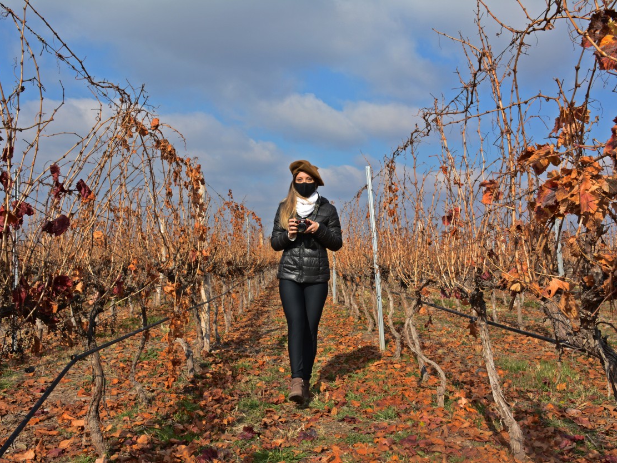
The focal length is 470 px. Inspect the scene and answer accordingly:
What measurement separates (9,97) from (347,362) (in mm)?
5181

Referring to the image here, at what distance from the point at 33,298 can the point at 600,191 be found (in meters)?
2.70

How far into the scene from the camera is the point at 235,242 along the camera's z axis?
14.4m

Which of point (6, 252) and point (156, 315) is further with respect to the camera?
point (156, 315)

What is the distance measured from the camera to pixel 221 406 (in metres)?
4.53

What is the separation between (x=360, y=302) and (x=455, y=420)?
12737 millimetres

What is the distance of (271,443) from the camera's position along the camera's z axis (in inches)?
142

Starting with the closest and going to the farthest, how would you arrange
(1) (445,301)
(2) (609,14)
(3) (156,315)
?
(2) (609,14)
(3) (156,315)
(1) (445,301)

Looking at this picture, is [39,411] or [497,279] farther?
[39,411]

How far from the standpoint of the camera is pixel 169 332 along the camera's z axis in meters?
4.72

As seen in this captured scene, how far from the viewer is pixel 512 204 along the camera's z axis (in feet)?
9.24

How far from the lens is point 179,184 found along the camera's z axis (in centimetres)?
559

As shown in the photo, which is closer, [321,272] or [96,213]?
[96,213]

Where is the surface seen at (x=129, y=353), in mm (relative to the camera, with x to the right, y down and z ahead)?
(-3023, 2055, 7835)

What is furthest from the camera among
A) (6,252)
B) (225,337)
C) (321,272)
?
(225,337)

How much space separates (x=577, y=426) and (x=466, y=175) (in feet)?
7.64

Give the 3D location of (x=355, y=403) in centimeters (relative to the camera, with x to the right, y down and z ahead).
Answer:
(45, 166, 454)

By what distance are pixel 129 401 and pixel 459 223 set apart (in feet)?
12.5

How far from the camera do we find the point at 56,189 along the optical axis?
2.72 m

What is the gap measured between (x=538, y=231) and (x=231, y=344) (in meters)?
6.73

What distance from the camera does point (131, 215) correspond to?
5485 mm

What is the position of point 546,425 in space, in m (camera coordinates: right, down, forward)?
(2.02, 1.65, 4.03)

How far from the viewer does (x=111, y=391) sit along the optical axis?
5316 mm
